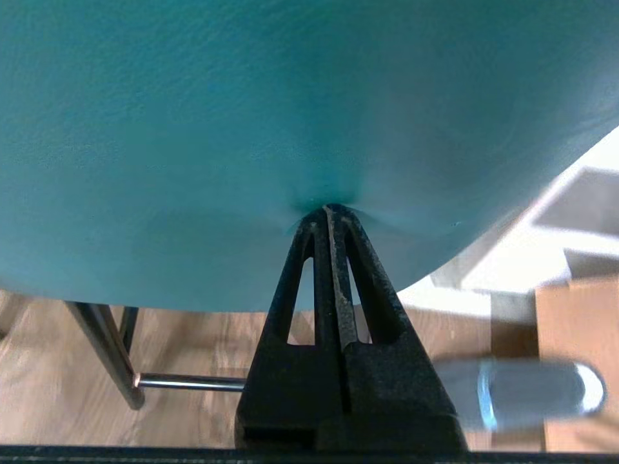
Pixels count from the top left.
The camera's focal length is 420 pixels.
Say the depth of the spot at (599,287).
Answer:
688 millimetres.
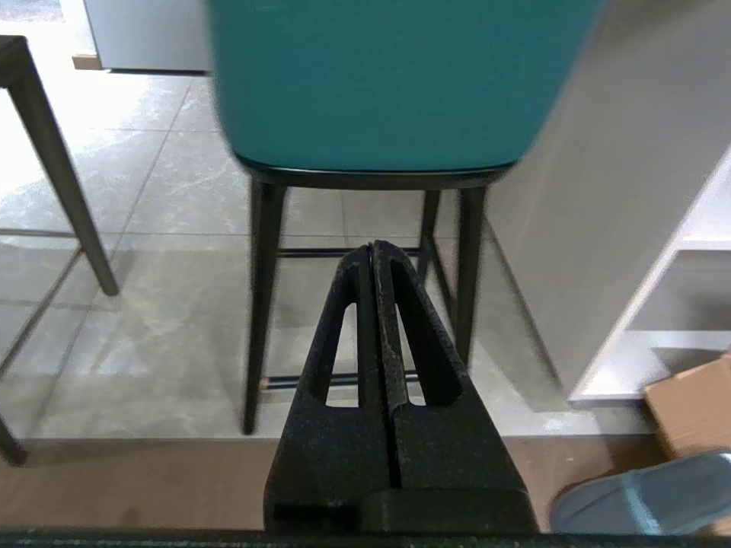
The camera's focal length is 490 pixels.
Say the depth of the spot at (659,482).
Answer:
767 millimetres.
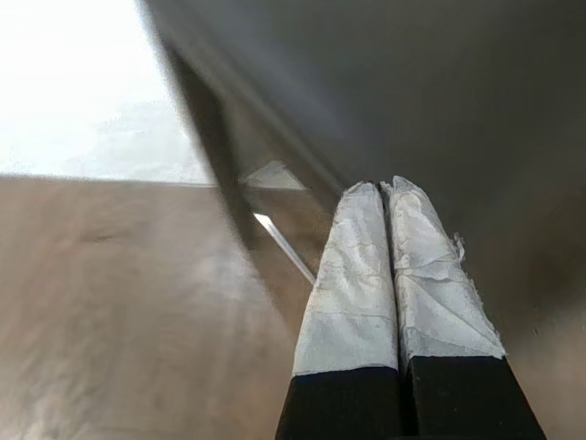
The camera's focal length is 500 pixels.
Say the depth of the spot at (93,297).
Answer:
925 millimetres.
